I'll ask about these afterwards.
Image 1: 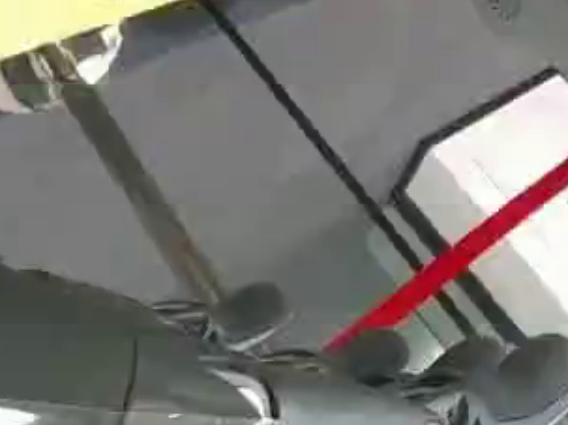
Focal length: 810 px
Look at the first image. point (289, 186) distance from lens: 10.1 feet
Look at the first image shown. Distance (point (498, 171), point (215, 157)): 5.7 feet
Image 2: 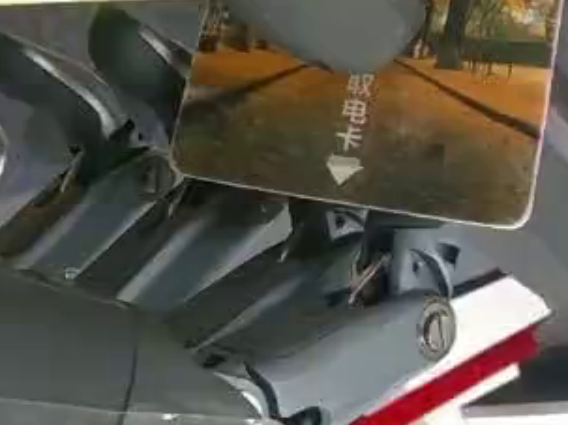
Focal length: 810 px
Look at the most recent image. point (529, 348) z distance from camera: 4.6 feet
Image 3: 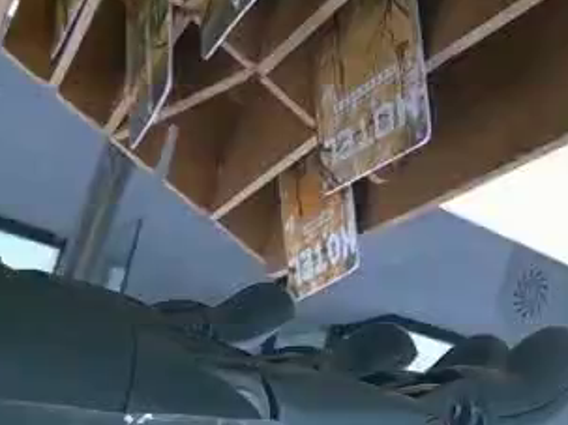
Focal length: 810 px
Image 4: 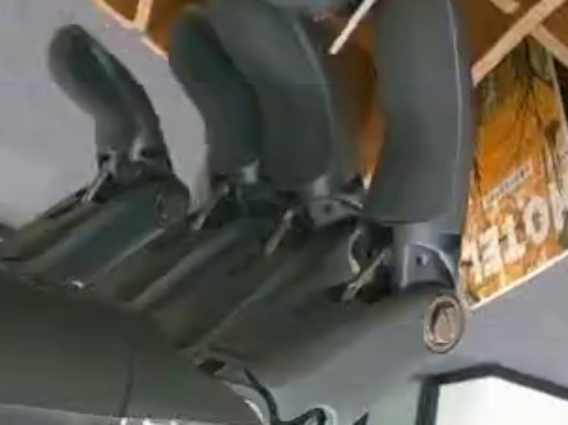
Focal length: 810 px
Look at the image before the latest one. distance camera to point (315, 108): 0.8 feet
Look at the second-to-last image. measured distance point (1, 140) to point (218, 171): 7.8 feet
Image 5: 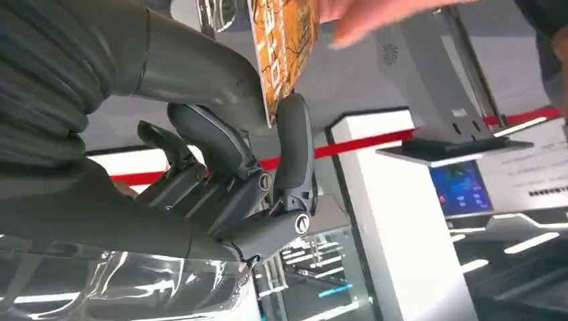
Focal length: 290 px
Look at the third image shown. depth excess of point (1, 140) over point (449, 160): 7.7 feet
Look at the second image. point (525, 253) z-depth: 4.2 feet
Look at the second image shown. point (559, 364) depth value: 4.0 feet
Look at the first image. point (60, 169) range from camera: 6.9 feet
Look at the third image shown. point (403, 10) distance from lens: 0.6 feet
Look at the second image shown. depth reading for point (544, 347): 4.3 feet
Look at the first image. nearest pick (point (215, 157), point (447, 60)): Point (215, 157)
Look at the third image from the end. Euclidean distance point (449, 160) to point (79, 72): 0.6 feet
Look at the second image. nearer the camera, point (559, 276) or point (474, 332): Point (559, 276)
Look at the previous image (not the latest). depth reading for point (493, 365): 11.2 feet
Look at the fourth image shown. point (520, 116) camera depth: 0.6 feet
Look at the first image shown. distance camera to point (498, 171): 12.4 feet
